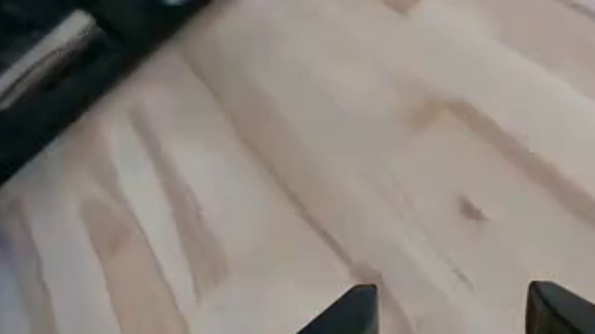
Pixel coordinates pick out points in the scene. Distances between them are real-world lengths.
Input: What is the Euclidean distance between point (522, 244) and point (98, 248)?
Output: 0.318 m
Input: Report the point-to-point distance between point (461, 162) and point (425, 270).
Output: 0.069 m
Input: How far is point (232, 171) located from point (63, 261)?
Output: 0.155 m
